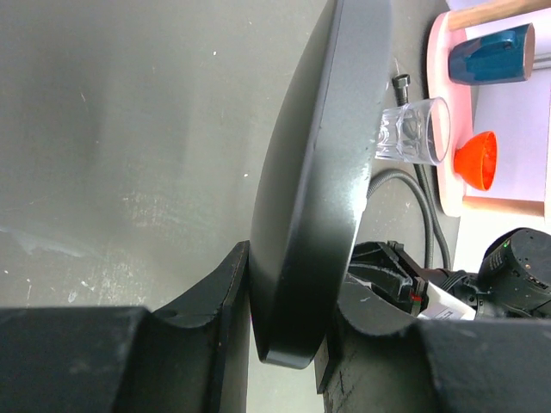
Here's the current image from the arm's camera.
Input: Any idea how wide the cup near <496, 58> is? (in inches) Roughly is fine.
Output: About 3 in, judging by the image.
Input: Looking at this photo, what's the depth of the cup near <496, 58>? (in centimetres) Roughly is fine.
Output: Depth: 51 cm.
